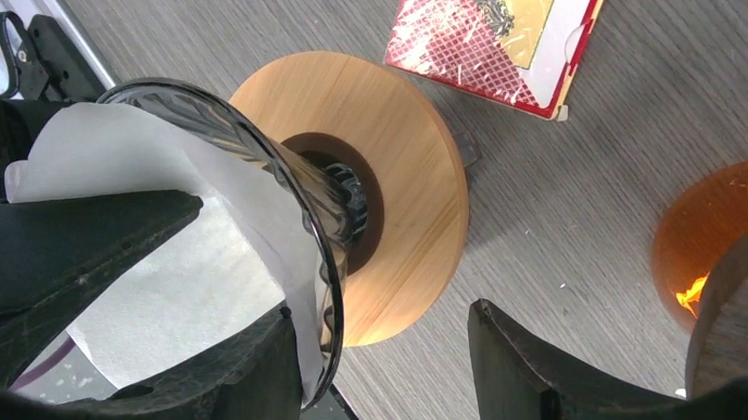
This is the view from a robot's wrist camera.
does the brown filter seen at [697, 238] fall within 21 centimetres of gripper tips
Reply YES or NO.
YES.

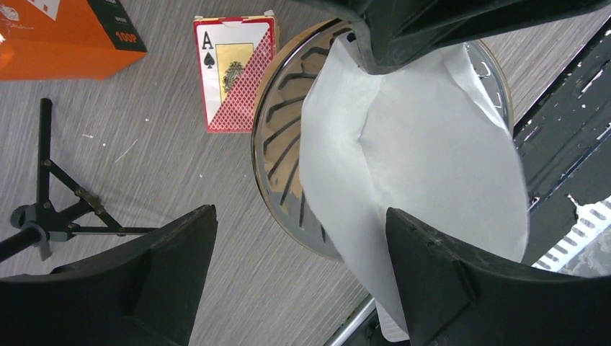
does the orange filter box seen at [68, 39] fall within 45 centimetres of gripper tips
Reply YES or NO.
YES.

